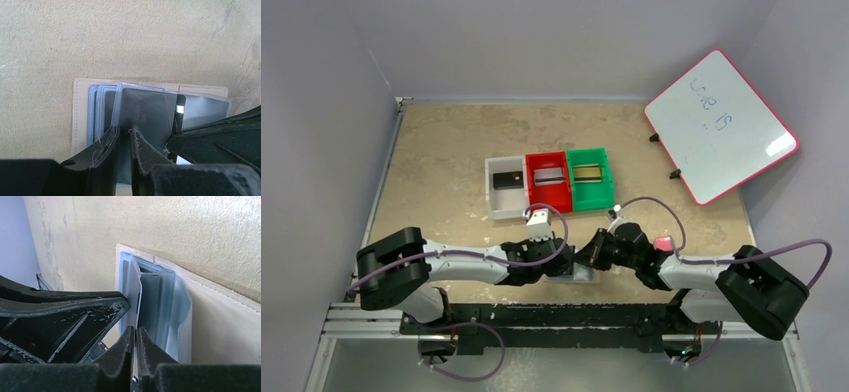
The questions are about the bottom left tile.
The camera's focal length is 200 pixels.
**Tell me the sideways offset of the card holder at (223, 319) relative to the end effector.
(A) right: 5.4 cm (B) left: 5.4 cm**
(A)

